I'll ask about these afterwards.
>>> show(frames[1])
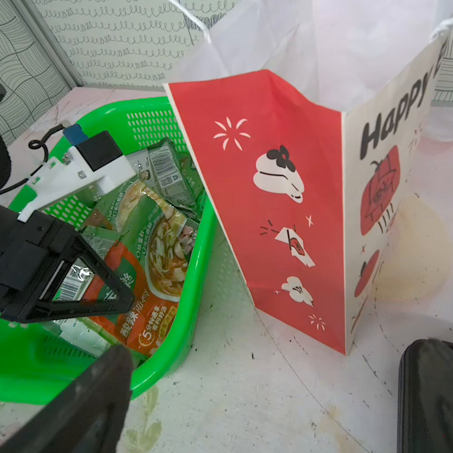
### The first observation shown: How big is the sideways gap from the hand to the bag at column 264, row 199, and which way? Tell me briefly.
Just about 0.7 centimeters to the left.

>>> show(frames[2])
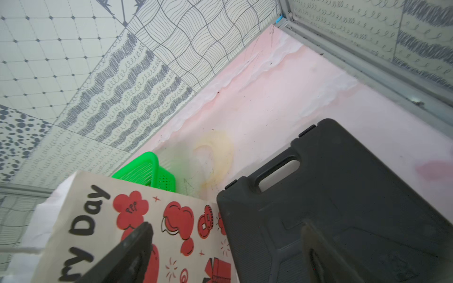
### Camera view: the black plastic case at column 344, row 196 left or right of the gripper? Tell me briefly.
Easy: right.

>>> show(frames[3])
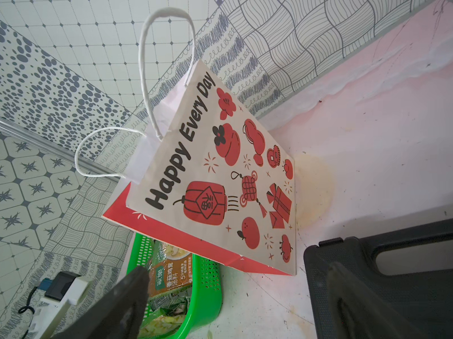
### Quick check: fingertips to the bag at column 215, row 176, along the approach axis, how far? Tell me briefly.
That'd be 13.7 centimeters.

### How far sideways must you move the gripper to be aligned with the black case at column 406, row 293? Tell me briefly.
Probably 15.2 centimeters to the right.

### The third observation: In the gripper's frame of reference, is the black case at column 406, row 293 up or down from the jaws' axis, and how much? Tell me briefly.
Moving 8.3 centimeters down aligns it.

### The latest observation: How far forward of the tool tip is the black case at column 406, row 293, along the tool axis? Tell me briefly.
Roughly 4.3 centimeters ahead of the tips.

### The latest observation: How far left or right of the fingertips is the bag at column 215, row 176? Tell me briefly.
I'd say 2.5 centimeters to the left.

